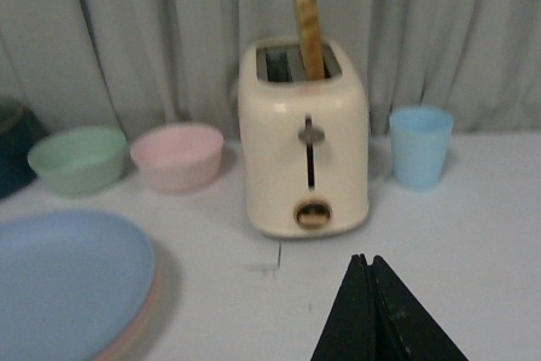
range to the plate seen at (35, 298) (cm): 44.2
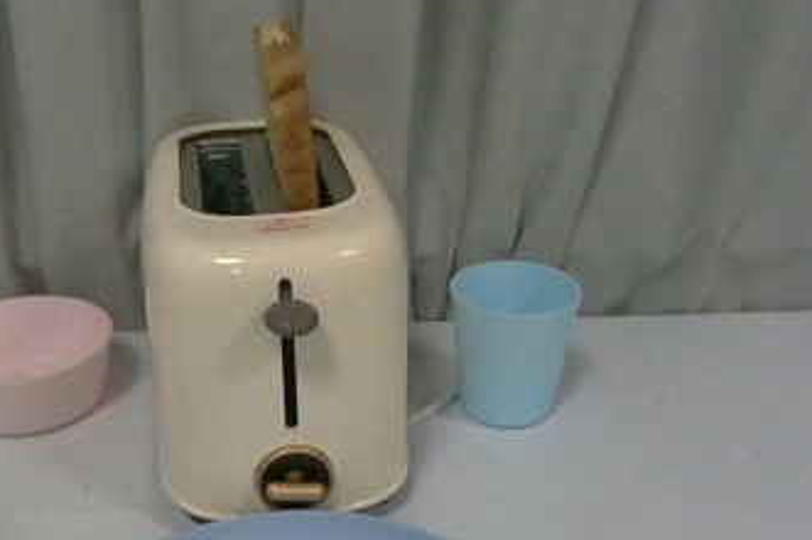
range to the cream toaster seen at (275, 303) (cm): 43.9
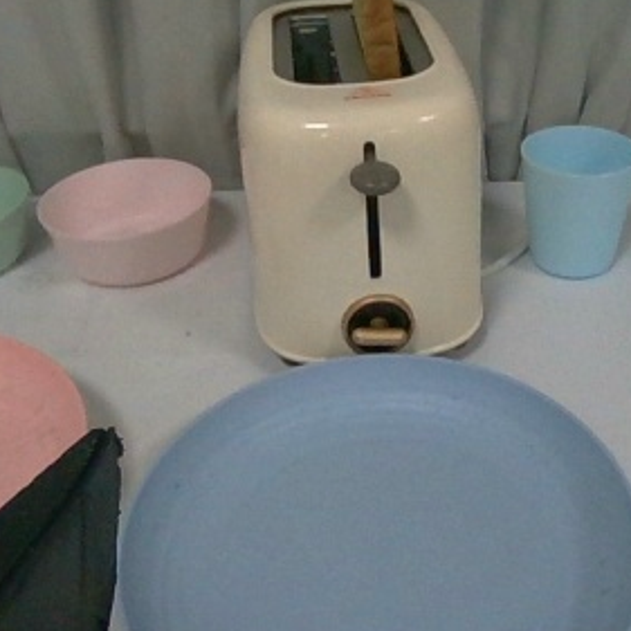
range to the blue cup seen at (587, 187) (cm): 56.0
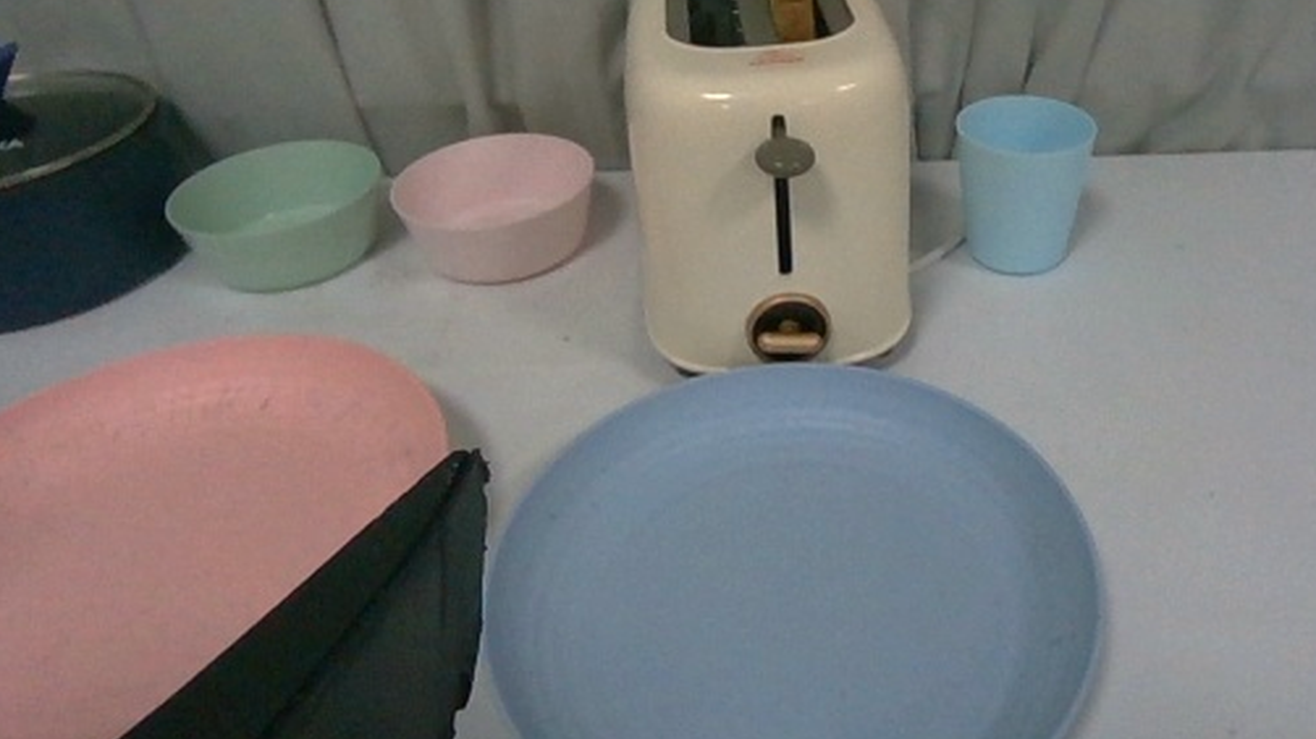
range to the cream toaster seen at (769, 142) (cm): 42.7
